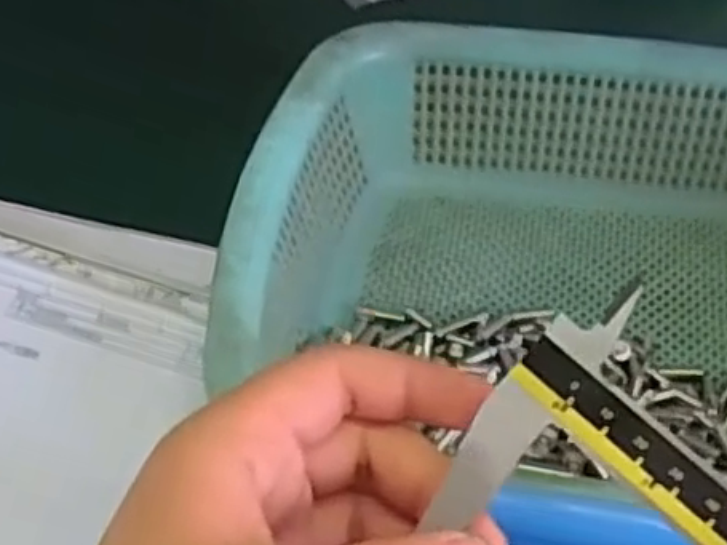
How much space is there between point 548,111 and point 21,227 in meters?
0.237

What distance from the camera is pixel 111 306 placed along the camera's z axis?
391 mm

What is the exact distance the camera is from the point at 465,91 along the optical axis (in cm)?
45.7

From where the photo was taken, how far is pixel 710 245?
1.474 ft

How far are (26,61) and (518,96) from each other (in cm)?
81.4

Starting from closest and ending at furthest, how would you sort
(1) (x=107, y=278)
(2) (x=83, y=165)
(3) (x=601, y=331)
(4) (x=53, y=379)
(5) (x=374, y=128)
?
1. (3) (x=601, y=331)
2. (4) (x=53, y=379)
3. (1) (x=107, y=278)
4. (5) (x=374, y=128)
5. (2) (x=83, y=165)

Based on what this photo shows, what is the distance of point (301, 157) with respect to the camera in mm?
405

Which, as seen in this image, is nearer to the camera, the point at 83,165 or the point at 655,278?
the point at 655,278

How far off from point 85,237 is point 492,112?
189mm

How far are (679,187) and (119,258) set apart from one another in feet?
0.852

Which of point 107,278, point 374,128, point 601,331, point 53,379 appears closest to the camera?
point 601,331

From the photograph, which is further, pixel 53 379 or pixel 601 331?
pixel 53 379

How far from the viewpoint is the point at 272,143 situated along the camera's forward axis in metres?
0.399

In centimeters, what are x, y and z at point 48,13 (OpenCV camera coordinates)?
(-32.5, -27.0, 110.7)

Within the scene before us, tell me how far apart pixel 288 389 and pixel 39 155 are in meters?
1.035

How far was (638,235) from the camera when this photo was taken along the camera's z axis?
1.513ft

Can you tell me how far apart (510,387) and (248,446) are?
6.0 centimetres

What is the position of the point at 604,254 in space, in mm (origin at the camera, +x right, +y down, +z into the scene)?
(112, -8, 457)

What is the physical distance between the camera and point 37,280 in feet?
1.293

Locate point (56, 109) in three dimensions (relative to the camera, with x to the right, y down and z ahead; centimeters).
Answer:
(-33.9, -18.1, 117.6)

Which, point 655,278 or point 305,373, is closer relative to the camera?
point 305,373

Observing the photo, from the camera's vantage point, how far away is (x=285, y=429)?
0.744 feet

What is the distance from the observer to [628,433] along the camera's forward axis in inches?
8.60
